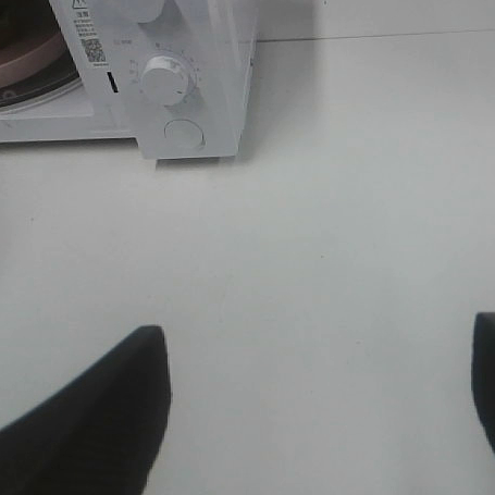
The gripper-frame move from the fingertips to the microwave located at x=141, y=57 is 130 mm left, 33 mm up and 361 mm forward.
